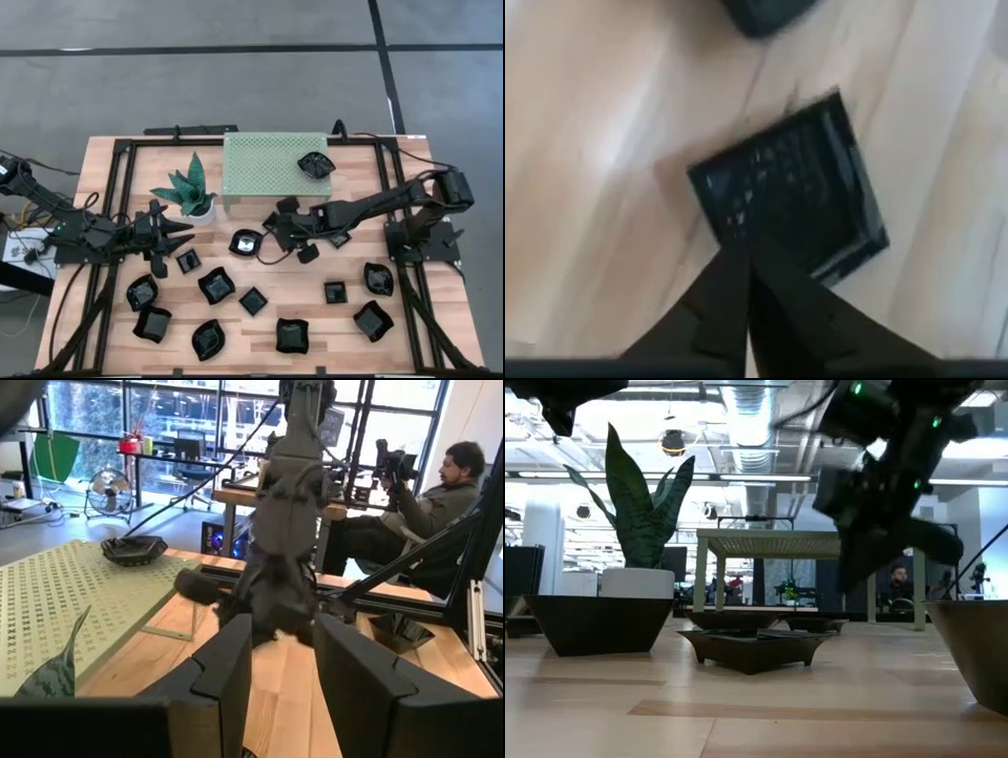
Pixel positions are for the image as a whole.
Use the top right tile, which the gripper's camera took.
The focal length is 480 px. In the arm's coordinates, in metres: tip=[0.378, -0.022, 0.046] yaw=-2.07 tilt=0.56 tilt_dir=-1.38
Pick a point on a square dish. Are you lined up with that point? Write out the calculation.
Square dish: at (790, 201)
Where the gripper would land: (667, 237)
Error right in the image ≈ 0.044 m
Error up in the image ≈ 0.011 m
Image right, in the arm's axes = (cos(yaw), sin(yaw)) = (cos(-2.07), sin(-2.07)) = (-0.479, -0.878)
Image up, in the arm's axes = (-sin(yaw), cos(yaw)) = (0.878, -0.479)
Move = error right × image right + error up × image up = 0.044 × (-0.479, -0.878) + 0.011 × (0.878, -0.479) = (-0.011, -0.044) m
Goal = tip + move = (0.378, -0.022) + (-0.011, -0.044) = (0.367, -0.066) m
Distance to move = √((-0.011)² + (-0.044)²) = 0.045 m
Lined up (within 0.02 m)? 0.045 ≥ 0.02, so no
